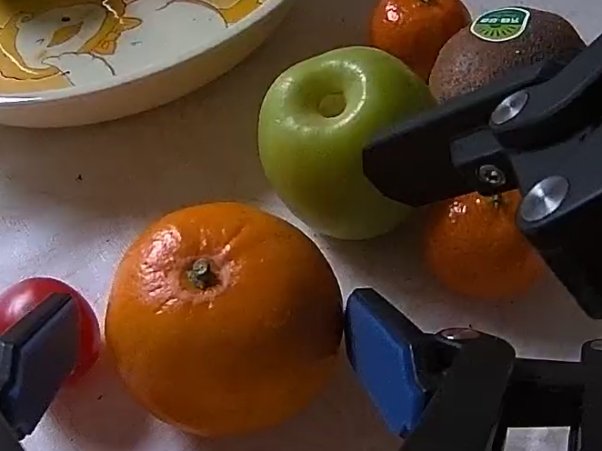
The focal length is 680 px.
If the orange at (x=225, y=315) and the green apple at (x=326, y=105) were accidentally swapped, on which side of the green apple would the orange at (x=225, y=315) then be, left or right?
right

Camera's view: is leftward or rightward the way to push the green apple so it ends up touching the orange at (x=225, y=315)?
leftward

